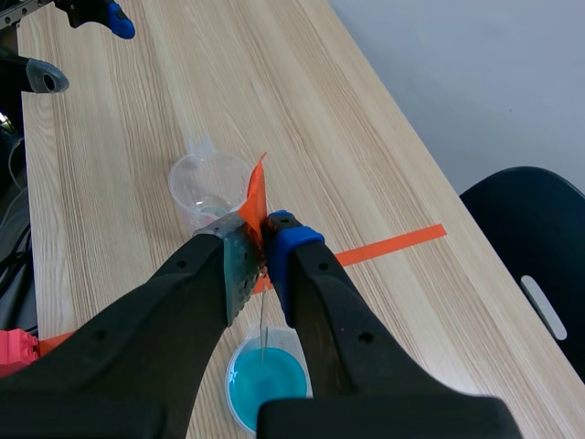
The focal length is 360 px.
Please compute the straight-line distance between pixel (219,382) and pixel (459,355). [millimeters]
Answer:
roughly 299 millimeters
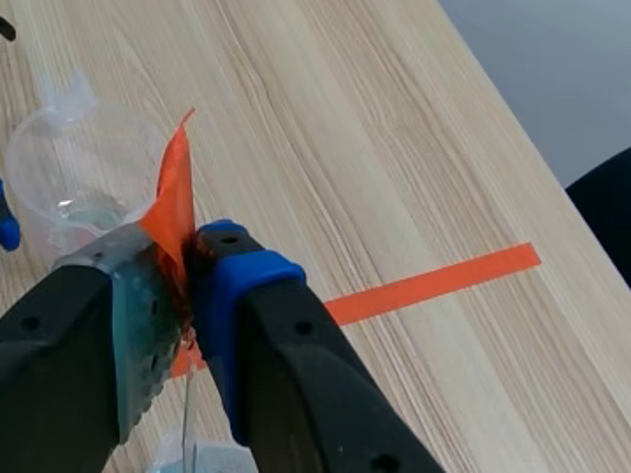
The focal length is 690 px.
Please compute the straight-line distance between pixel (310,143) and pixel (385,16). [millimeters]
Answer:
roughly 179 millimeters
